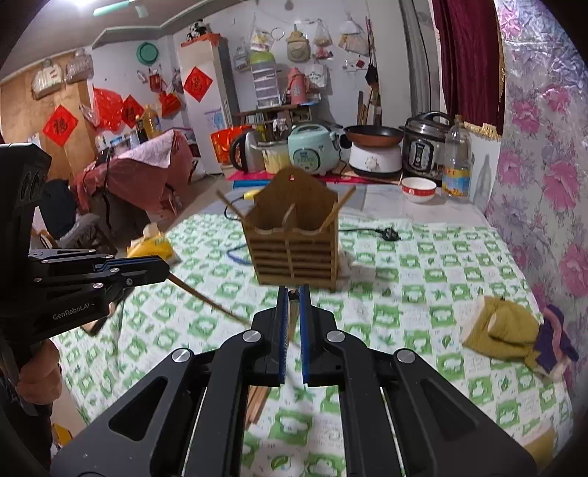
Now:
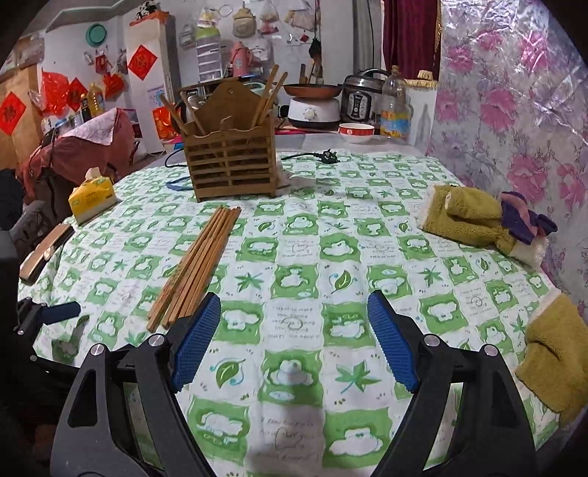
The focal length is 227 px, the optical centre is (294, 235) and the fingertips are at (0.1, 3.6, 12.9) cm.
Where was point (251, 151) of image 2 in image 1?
[314, 251]
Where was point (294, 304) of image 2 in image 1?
[336, 419]
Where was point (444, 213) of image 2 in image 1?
[485, 333]
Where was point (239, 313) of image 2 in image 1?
[294, 421]
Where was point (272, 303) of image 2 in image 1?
[320, 416]
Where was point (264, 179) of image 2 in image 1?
[325, 276]
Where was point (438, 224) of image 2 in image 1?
[478, 342]
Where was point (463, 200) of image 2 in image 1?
[505, 326]
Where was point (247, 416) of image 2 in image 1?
out of view
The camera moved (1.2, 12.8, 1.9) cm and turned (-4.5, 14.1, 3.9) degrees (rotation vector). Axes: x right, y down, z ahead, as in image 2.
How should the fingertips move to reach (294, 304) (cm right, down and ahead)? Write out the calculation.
Match in image 1: (336, 419)
Lens distortion: too large to triangulate
Depth ≈ 19.0 cm
Right of the camera ≈ 0.0 cm
Down from the camera ≈ 6.0 cm
From the fingertips = (right, down, depth) - fingertips = (0.0, 6.0, 19.0) - (0.1, 3.6, 12.9) = (-0.1, 2.4, 6.1) cm
Would closing now pinch that exact spot? no
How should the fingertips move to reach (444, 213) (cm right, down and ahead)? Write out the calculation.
Match in image 1: (485, 333)
Lens distortion: too large to triangulate
Depth ≈ 25.3 cm
Right of the camera ≈ 19.9 cm
Down from the camera ≈ -2.9 cm
From the fingertips = (right, down, depth) - fingertips = (19.9, -2.9, 25.3) - (0.1, 3.6, 12.9) = (19.8, -6.5, 12.4) cm
Would closing now pinch that exact spot? no
